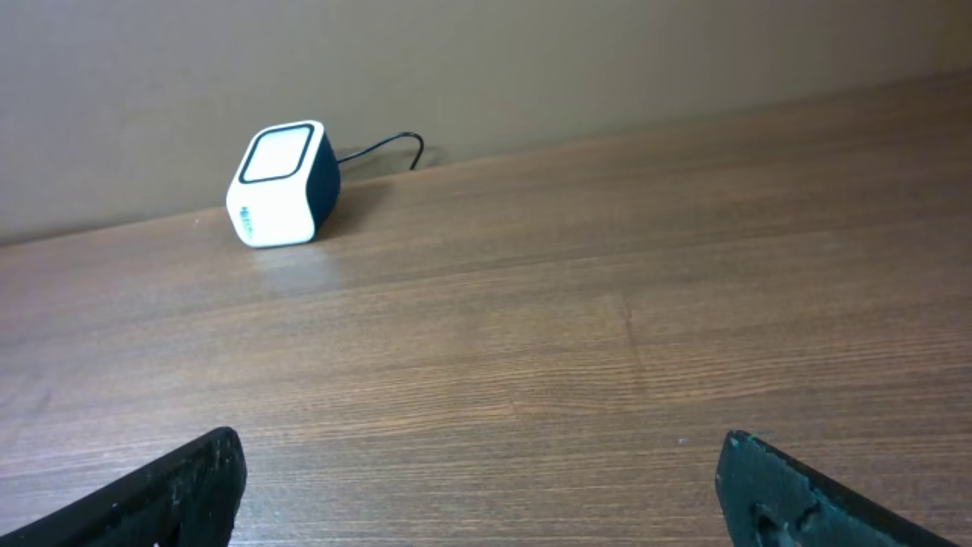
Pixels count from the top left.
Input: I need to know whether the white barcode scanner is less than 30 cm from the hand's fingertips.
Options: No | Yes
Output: No
